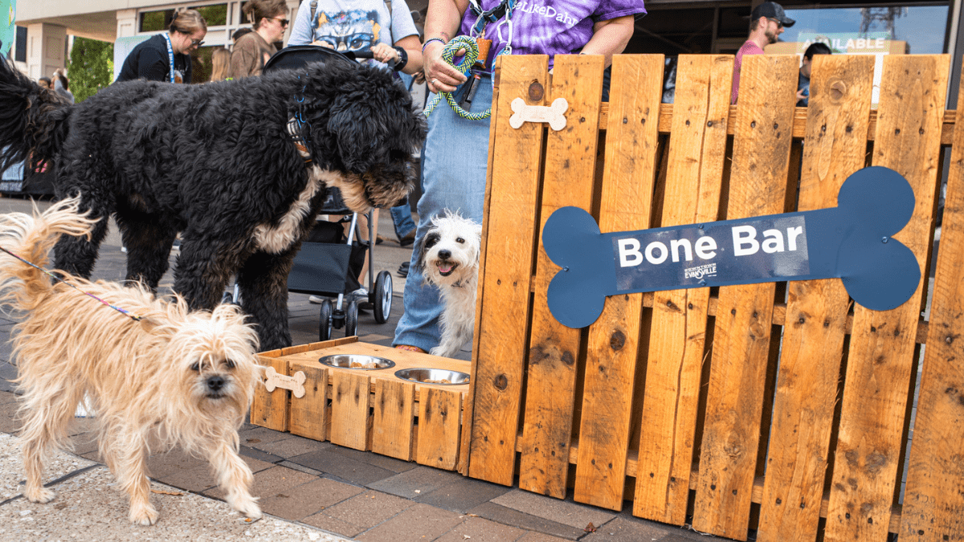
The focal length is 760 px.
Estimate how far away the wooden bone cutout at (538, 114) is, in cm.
268.4
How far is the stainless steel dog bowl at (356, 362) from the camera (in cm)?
356.1
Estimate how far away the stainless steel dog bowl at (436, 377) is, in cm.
345.1
